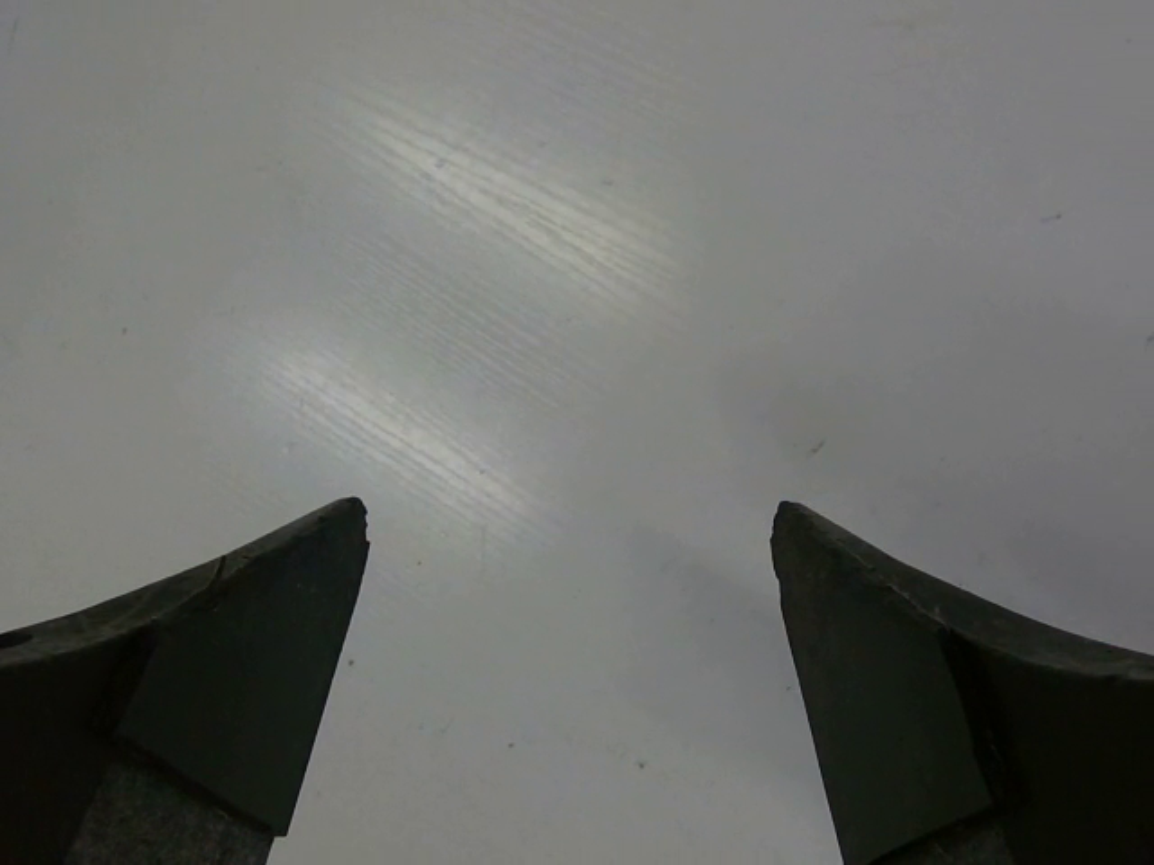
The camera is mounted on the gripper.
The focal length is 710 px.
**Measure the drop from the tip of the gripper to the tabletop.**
~14.3 centimetres.

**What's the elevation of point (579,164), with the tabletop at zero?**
~0.0 centimetres.

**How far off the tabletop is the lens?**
~28.5 centimetres.

